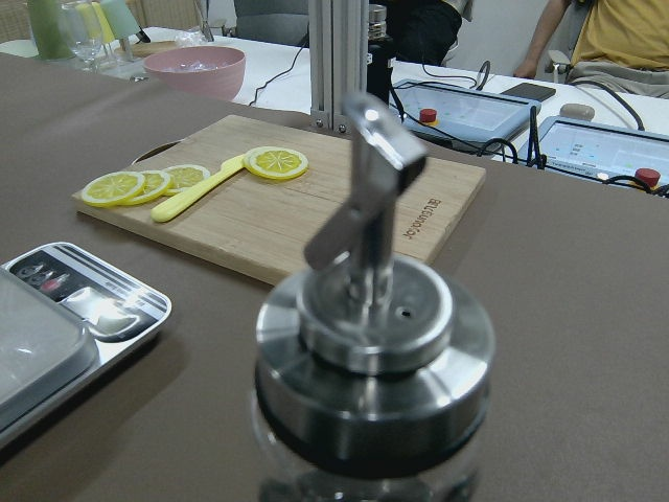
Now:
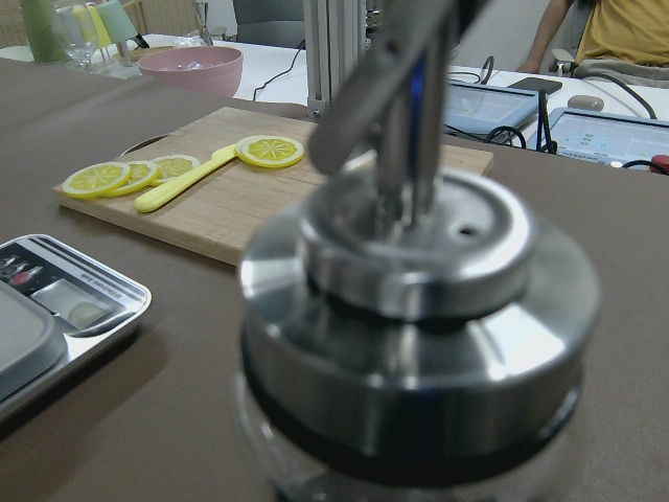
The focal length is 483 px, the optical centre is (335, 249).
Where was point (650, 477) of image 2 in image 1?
[609, 473]
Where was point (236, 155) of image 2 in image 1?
[244, 166]
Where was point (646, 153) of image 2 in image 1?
[631, 164]
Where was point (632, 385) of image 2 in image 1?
[600, 392]
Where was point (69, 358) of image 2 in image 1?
[100, 362]
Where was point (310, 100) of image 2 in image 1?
[313, 111]
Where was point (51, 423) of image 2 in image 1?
[86, 419]
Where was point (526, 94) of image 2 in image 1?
[519, 102]
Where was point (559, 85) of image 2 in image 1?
[553, 91]
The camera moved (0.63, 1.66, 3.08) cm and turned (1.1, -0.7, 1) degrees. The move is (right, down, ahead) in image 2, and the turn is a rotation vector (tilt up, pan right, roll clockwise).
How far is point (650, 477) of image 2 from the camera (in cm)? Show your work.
Match in image 1: (609, 473)
Lens distortion: small
Corrected for the turn = (609, 473) rotated by (-1.1, 0.7, -1) degrees = (623, 481)
Parallax in x = 623 - 650 = -27 px
Pixels from centre = 623 - 335 = 288 px
Depth = (focal length * move right - pixels from centre * move ahead) / parallax = (483 * 0.63 - 288 * 3.08) / (-27) = (304.29 - 887.04) / (-27) = -582.75 / (-27) = 21.6 cm
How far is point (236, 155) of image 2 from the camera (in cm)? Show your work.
Match in image 1: (244, 166)
Lens distortion: small
Corrected for the turn = (244, 166) rotated by (-1.1, 0.7, -1) degrees = (249, 177)
Parallax in y = 177 - 155 = 22 px
Pixels from centre = 177 - 249 = -72 px
Depth = (focal length * move down - pixels from centre * move ahead) / parallax = (483 * 1.66 - (-72) * 3.08) / 22 = (801.78 - (-221.76)) / 22 = 1023.54 / 22 = 46.5 cm
